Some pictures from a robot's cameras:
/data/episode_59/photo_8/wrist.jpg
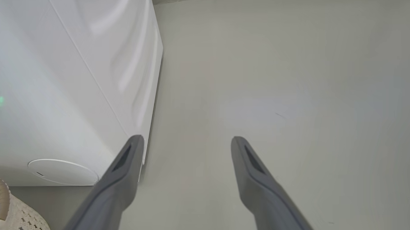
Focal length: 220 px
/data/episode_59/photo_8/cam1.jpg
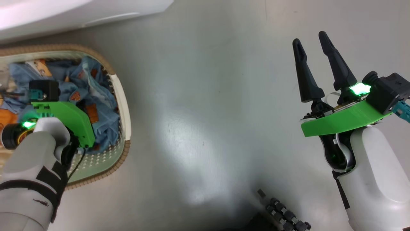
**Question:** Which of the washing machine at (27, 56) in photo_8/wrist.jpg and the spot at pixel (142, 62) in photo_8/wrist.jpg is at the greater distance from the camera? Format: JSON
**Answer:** {"value": "spot at pixel (142, 62) in photo_8/wrist.jpg"}

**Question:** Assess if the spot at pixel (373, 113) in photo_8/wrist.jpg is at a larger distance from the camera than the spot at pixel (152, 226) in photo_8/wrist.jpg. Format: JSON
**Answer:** {"value": true}

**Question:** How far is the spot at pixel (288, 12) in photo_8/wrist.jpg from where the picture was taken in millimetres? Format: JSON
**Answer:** {"value_mm": 697}

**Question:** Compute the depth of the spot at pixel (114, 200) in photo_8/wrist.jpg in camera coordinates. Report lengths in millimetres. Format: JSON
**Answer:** {"value_mm": 68}

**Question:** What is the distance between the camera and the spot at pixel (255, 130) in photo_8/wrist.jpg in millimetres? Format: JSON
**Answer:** {"value_mm": 441}

